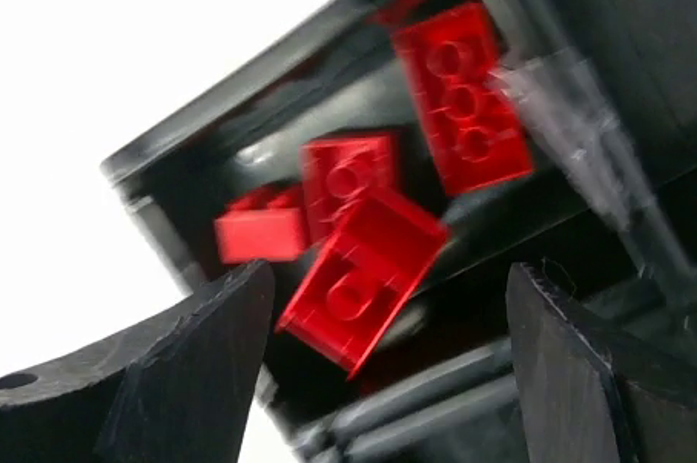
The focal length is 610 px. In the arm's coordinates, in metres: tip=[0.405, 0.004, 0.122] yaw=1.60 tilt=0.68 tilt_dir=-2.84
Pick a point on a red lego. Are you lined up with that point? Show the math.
Red lego: pixel (449, 52)
Going straight down, the gripper lands at: (447, 199)
Error right in the image: about 0.000 m
Error up in the image: about 0.055 m
Image right, in the arm's axes = (cos(yaw), sin(yaw)) = (cos(1.60), sin(1.60)) = (-0.029, 1.000)
Image up, in the arm's axes = (-sin(yaw), cos(yaw)) = (-1.000, -0.029)
Move = error right * image right + error up * image up = 0.000 * (-0.029, 1.000) + 0.055 * (-1.000, -0.029) = (-0.055, -0.002) m
Goal = tip + move = (0.405, 0.004) + (-0.055, -0.002) = (0.350, 0.002) m
Length of the move = sqrt((-0.055)^2 + (-0.002)^2) = 0.055 m
Lined up (within 0.02 m)? 0.055 >= 0.02, so no
